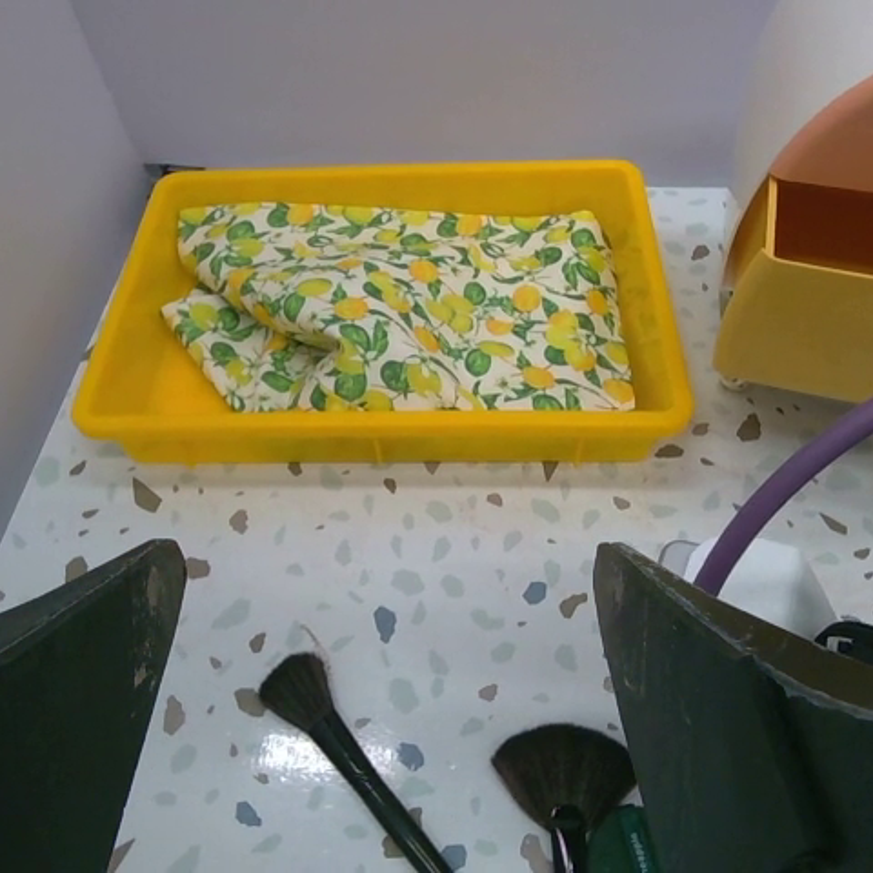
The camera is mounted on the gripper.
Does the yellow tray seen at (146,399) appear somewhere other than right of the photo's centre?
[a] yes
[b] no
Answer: a
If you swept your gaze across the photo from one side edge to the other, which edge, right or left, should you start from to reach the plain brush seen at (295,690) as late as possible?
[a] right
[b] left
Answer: a
